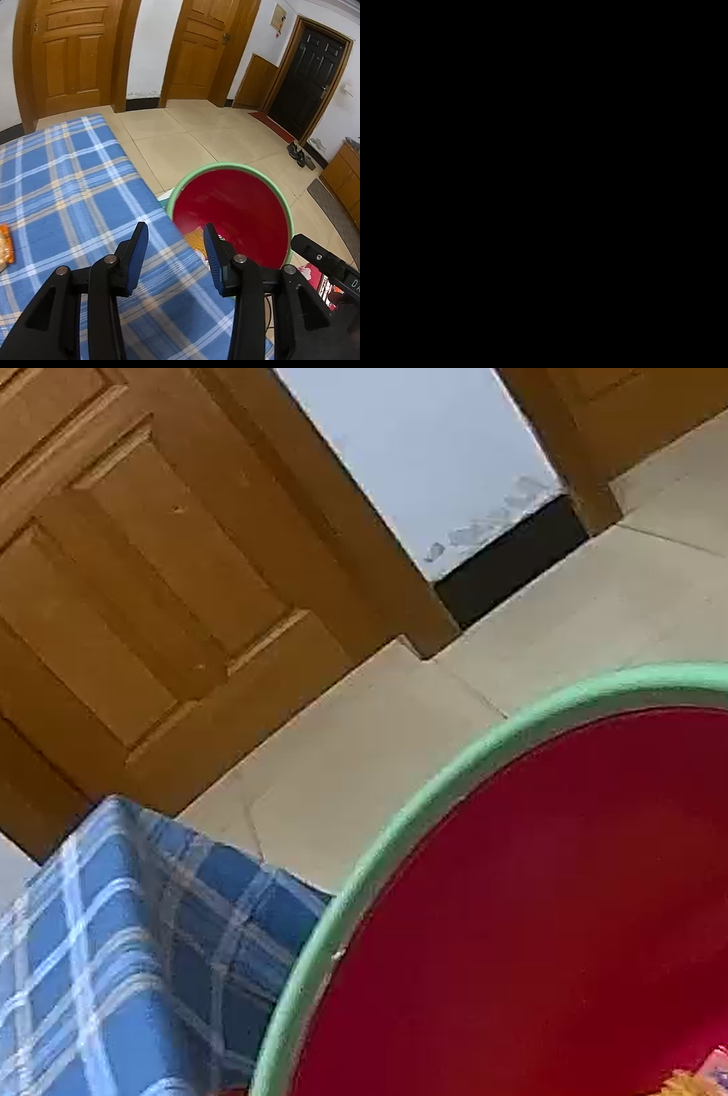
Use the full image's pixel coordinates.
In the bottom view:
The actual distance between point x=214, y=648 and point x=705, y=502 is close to 1.09 m.
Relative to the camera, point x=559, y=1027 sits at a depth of 0.35 m.
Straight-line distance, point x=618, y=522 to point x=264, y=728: 0.92 m.
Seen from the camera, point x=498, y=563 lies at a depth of 1.69 m.
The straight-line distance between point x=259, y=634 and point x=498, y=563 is 0.55 m.
